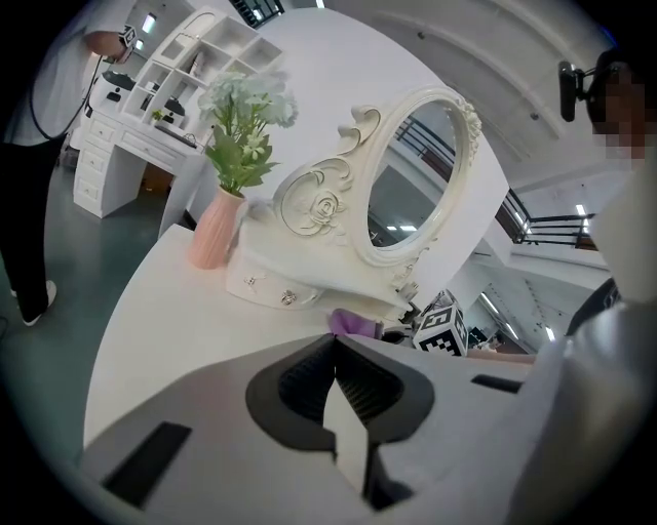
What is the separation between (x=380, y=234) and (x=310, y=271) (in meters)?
3.293

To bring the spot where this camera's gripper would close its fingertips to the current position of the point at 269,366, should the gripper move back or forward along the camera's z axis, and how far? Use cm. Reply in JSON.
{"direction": "back", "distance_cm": 4.5}

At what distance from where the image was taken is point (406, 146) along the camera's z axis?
2646 millimetres

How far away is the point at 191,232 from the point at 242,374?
32.6 centimetres

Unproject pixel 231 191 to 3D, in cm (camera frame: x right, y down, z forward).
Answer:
(-14.0, -9.8, 18.5)

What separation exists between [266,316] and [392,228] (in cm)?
338.6

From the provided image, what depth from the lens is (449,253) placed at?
0.745 meters

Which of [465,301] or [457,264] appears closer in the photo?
[457,264]

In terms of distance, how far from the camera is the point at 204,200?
1204 mm

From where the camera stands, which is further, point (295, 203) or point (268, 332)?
point (295, 203)

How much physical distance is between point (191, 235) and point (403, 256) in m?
0.659

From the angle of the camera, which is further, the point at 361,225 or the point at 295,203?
the point at 361,225

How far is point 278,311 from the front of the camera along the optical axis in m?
0.262

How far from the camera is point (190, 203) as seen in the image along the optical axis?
4.044 ft

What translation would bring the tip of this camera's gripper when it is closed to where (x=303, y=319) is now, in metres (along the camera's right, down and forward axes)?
(-0.062, 0.062, 0.179)

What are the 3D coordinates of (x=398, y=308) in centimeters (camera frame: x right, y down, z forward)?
(27.2, 19.2, 57.8)

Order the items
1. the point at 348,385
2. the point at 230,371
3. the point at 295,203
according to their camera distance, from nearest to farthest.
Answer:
the point at 230,371
the point at 348,385
the point at 295,203

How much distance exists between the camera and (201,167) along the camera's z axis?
1.049 m

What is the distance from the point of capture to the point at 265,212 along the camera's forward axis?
0.904 ft

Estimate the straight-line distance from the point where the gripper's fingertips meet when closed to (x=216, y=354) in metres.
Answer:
0.147

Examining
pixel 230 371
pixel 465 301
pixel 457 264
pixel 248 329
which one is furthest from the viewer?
pixel 465 301

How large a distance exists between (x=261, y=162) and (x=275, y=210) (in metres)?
0.119

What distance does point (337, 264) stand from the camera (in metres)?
0.441

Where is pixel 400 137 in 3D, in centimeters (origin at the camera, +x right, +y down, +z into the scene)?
(149.1, -262.9, 262.7)

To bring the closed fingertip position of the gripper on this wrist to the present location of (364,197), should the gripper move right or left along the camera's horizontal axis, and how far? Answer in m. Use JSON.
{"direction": "right", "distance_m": 0.071}

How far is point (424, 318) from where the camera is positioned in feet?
0.821

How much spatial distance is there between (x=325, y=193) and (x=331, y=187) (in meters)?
0.020
